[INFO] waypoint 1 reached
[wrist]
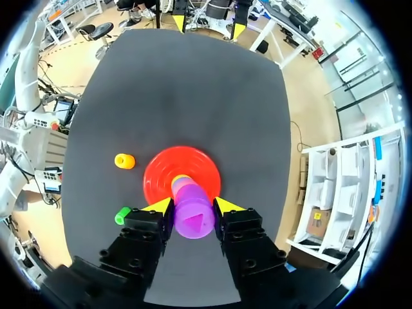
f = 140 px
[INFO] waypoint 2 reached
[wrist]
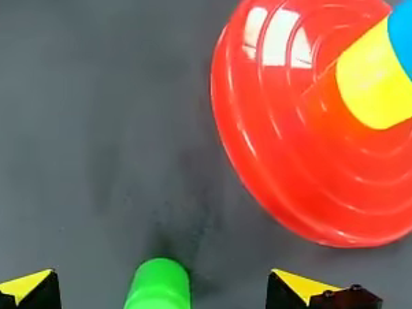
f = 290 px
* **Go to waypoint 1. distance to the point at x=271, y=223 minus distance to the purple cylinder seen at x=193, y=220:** 0.223 meters
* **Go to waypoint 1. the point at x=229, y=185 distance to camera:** 0.313 meters
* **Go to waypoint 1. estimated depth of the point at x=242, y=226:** 0.073 meters
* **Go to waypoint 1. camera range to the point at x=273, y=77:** 0.391 meters
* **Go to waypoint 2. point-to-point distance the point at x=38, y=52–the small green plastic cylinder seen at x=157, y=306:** 0.157 meters
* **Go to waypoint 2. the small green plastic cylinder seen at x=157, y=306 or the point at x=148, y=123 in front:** The small green plastic cylinder seen at x=157, y=306
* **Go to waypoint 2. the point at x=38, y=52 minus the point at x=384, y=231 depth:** 0.022 meters
